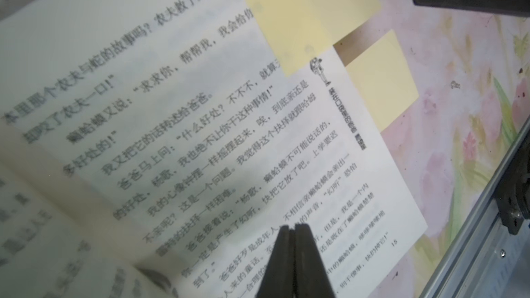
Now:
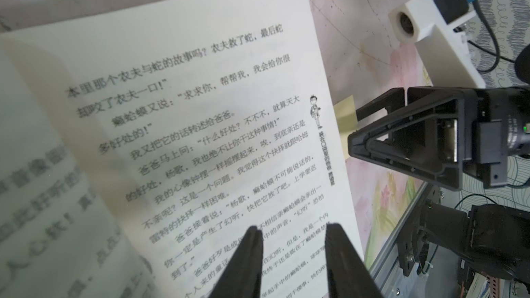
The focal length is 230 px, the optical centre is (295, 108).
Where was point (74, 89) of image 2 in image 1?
[10, 114]
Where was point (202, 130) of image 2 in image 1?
[177, 124]
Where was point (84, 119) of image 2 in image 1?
[34, 144]
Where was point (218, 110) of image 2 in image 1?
[189, 95]
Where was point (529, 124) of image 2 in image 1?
out of view
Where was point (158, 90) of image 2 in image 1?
[109, 90]
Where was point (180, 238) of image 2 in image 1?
[191, 246]
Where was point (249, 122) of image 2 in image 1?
[235, 100]
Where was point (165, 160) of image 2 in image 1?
[146, 168]
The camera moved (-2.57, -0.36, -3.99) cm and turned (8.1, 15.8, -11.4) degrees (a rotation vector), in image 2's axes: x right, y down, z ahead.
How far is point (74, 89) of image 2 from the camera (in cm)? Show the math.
In image 1: (10, 114)
Lens distortion: small
With the camera's turn undone = (10, 114) rotated by (-8.1, -15.8, 11.4) degrees = (-235, 61)
Parallax in x = -235 - 74 = -309 px
Pixels from centre = -235 - 295 = -530 px
Depth = (focal length * move right - pixels from centre * move ahead) / parallax = (230 * (-2.57) - (-530) * (-3.99)) / (-309) = (-591.1 - 2114.7) / (-309) = -2705.8 / (-309) = 8.8 cm
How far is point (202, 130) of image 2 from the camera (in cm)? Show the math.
In image 1: (177, 124)
Lens distortion: small
With the camera's turn undone = (177, 124) rotated by (-8.1, -15.8, 11.4) degrees = (74, 128)
Parallax in x = 74 - 202 = -128 px
Pixels from centre = 74 - 295 = -221 px
Depth = (focal length * move right - pixels from centre * move ahead) / parallax = (230 * (-2.57) - (-221) * (-3.99)) / (-128) = (-591.1 - 881.79) / (-128) = -1472.89 / (-128) = 11.5 cm
